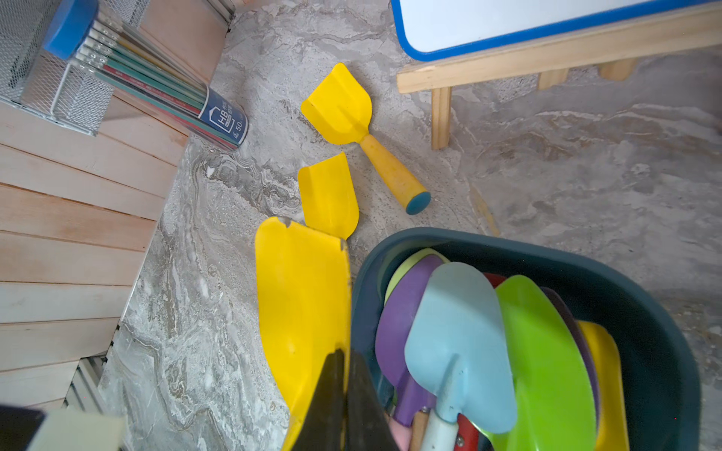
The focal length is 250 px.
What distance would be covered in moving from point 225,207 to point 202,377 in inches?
8.58

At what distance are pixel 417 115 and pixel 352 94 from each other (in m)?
0.082

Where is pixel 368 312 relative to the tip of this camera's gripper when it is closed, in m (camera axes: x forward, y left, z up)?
(0.102, -0.017, -0.015)

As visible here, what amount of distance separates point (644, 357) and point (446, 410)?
105 millimetres

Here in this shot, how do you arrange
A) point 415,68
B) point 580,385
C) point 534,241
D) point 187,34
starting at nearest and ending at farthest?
point 580,385 → point 415,68 → point 534,241 → point 187,34

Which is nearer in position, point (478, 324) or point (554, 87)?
point (478, 324)

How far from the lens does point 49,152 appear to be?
0.402 meters

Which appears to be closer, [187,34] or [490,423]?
[490,423]

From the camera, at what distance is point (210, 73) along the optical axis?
1.732ft

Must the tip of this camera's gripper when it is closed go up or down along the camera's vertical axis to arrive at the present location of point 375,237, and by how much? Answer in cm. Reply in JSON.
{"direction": "up", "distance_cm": 3.6}

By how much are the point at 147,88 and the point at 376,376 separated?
380 millimetres

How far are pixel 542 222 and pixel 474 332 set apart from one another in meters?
0.106

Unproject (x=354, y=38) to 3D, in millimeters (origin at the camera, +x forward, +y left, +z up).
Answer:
(339, -11, 230)

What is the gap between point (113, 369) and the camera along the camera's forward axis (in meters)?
0.432

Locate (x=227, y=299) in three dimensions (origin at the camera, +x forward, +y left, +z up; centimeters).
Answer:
(34.1, 16.0, -9.7)

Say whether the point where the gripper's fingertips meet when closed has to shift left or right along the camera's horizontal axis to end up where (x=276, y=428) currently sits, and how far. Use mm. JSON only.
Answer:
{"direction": "left", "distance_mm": 74}

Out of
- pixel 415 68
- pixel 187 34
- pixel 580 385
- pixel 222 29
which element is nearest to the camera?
pixel 580 385

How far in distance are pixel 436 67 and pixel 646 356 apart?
0.615 ft

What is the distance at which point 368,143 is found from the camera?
0.269 m

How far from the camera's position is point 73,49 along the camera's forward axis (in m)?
0.243

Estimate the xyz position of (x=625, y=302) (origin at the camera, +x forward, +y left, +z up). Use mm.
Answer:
(128, -142, -38)

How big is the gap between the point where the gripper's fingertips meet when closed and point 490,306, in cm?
10.2

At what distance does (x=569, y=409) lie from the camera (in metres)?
0.139

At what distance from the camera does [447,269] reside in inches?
6.63

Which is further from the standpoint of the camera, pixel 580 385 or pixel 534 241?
pixel 534 241

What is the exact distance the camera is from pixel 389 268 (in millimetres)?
201

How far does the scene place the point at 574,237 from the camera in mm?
186
